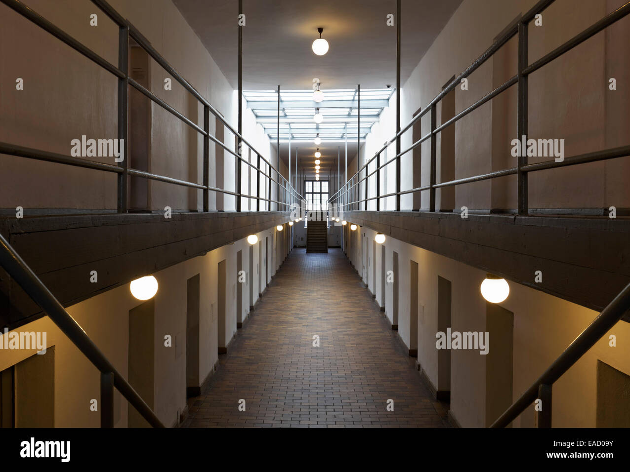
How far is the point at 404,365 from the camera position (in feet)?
28.1

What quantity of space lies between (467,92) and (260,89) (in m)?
6.62

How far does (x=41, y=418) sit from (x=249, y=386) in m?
4.72

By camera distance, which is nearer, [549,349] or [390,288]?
[549,349]

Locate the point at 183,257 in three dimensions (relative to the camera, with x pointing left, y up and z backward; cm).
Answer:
(92, -15, -327)

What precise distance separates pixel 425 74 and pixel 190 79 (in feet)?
13.8

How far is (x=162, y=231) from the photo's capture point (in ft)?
9.27

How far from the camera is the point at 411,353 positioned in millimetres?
8954

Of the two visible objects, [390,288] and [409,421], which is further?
[390,288]

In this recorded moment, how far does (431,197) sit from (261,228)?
378cm

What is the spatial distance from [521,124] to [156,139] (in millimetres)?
4831

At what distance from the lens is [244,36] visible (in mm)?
8059

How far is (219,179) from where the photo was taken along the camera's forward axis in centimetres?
948

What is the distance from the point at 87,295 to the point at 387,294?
33.9 feet

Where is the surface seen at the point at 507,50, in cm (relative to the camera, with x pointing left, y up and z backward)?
(-207, 200, -504)

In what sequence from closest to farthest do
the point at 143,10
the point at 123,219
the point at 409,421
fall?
the point at 123,219, the point at 143,10, the point at 409,421

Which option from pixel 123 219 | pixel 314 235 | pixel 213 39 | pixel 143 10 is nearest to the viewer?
pixel 123 219

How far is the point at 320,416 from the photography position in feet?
21.3

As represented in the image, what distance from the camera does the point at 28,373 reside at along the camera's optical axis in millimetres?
3014

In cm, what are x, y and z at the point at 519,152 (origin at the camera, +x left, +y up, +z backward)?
(-94, 38, -215)

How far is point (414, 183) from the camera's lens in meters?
9.42

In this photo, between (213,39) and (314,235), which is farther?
(314,235)

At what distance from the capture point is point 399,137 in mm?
5563
